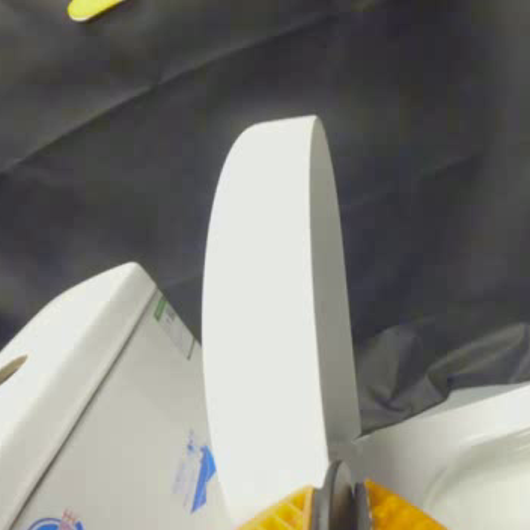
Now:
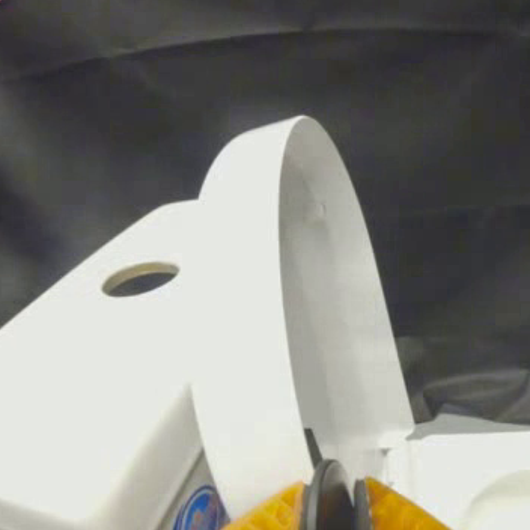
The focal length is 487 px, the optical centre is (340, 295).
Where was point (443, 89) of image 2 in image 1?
[308, 88]
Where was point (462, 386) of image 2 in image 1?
[465, 358]
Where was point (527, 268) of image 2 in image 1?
[480, 226]
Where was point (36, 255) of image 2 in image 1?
hidden
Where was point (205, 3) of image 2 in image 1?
[62, 94]
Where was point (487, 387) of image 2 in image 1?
[489, 352]
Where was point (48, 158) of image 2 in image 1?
[1, 269]
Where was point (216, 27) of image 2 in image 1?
[80, 111]
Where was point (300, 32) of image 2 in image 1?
[153, 87]
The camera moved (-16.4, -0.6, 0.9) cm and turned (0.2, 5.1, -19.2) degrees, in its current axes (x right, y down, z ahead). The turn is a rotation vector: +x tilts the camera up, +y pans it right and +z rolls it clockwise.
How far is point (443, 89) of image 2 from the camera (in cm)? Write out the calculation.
Match in image 1: (308, 88)
Lens distortion: too large to triangulate
Estimated depth ≈ 76.6 cm
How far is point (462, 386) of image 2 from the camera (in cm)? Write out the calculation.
Match in image 1: (465, 358)
Lens distortion: too large to triangulate
Estimated depth ≈ 115.4 cm
